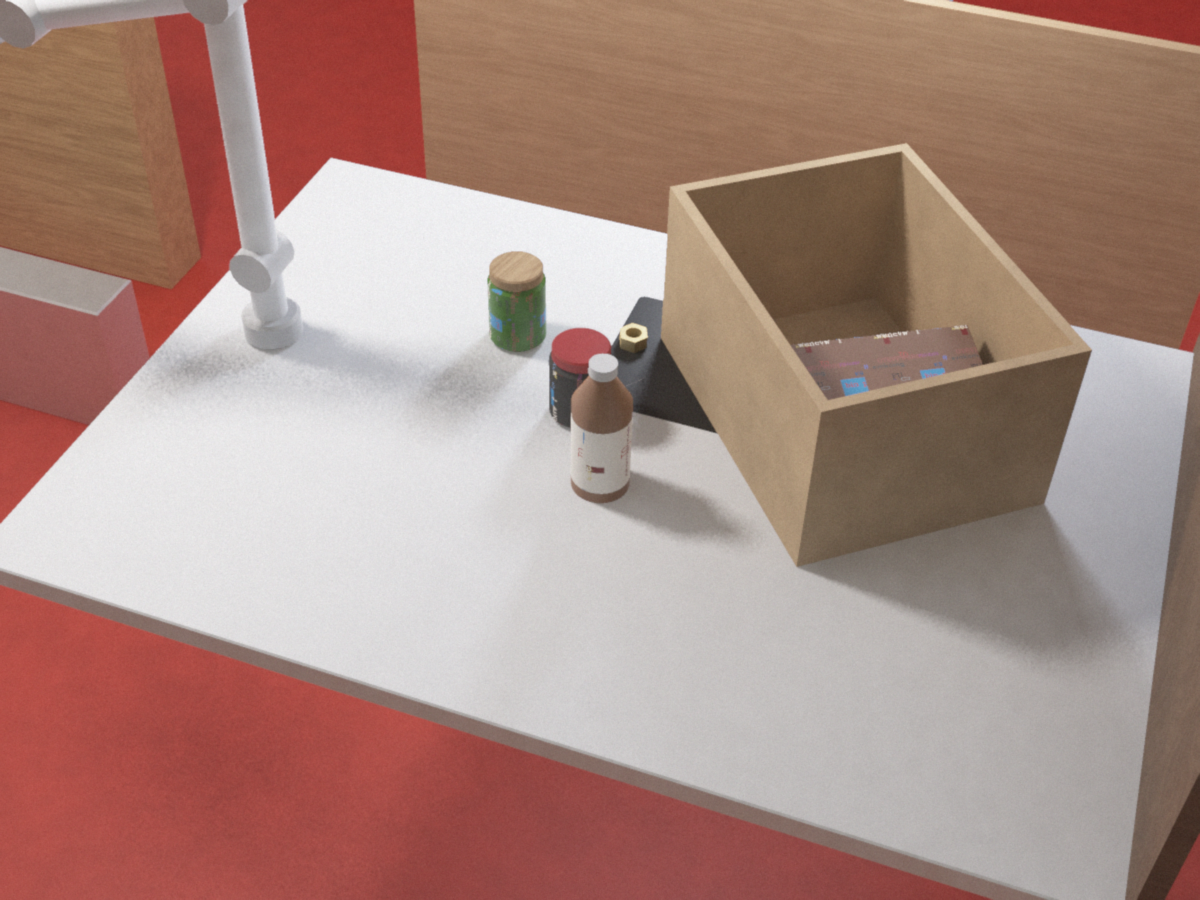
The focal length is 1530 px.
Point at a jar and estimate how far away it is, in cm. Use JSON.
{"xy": [516, 301], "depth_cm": 180.2}
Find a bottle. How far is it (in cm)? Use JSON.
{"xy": [601, 433], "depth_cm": 160.6}
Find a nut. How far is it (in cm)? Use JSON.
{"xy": [633, 338], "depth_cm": 185.8}
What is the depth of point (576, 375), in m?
1.704
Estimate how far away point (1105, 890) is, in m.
1.345
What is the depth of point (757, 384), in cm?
160.8
